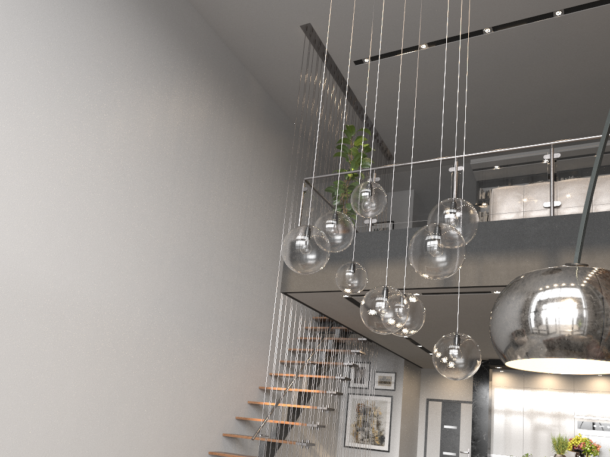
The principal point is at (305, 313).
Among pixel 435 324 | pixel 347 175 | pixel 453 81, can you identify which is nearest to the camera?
pixel 347 175

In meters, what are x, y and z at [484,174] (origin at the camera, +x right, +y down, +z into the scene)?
(1.68, -1.30, 4.86)

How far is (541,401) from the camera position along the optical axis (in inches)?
331

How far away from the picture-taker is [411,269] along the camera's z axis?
4886 mm

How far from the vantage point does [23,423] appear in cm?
418

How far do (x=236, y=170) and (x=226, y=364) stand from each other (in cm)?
254

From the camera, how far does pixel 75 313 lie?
4.63 metres

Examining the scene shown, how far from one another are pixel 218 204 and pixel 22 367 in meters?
3.17

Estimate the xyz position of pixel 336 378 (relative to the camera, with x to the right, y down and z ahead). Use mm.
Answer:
(427, 869, 6980)

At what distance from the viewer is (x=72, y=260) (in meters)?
4.60

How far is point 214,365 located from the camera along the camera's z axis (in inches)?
252

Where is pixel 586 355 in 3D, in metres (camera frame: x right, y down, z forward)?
(0.54, 0.08, 1.01)

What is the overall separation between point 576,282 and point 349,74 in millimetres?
6746

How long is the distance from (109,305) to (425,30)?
475 cm

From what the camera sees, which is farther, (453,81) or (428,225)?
(453,81)

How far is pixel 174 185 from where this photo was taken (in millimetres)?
5790

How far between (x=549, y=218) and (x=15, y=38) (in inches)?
181

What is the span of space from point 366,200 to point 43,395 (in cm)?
338

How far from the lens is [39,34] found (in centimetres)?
433

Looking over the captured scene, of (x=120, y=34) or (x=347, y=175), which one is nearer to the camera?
(x=120, y=34)

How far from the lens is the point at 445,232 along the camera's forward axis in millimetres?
2097

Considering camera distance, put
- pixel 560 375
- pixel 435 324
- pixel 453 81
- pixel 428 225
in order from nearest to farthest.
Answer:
pixel 428 225 < pixel 435 324 < pixel 453 81 < pixel 560 375
